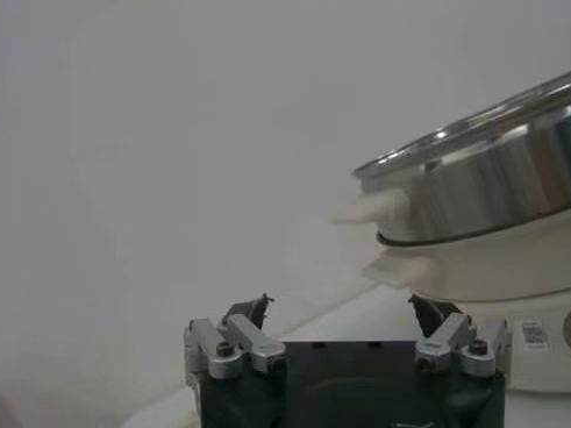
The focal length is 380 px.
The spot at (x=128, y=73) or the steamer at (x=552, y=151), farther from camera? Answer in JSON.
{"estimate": "spot at (x=128, y=73)"}
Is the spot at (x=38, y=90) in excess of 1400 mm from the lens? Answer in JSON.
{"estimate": false}
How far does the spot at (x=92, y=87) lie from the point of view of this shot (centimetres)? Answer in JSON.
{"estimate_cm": 58.6}
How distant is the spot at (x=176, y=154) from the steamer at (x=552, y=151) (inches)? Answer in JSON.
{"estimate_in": 20.5}
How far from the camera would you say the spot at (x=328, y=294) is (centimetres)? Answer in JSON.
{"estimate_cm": 67.0}
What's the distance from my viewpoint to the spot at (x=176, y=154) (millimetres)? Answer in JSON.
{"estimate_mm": 614}
